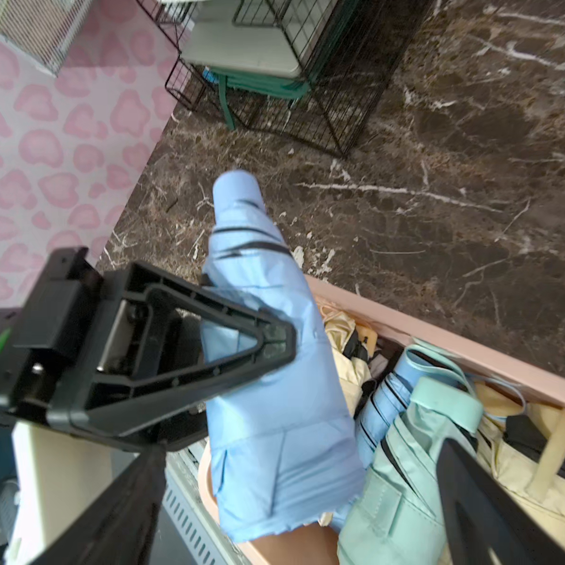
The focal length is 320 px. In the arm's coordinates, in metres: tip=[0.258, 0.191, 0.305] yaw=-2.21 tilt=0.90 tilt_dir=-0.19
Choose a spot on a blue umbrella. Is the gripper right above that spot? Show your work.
Blue umbrella: at (283, 444)
Where the gripper would land: (340, 450)
Gap right in the picture ≈ -0.019 m
Gap up in the picture ≈ 0.002 m
Picture right, in the arm's axes = (cos(yaw), sin(yaw)) = (cos(-2.21), sin(-2.21)) = (-0.597, -0.803)
Picture up, in the arm's axes = (-sin(yaw), cos(yaw)) = (0.803, -0.597)
Move = gap right × picture right + gap up × picture up = -0.019 × (-0.597, -0.803) + 0.002 × (0.803, -0.597) = (0.013, 0.014) m
New position = tip + move = (0.258, 0.191) + (0.013, 0.014) = (0.271, 0.205) m
Length of the move = √(0.013² + 0.014²) = 0.019 m
Lined up (within 0.02 m)? 0.019 < 0.02, so yes
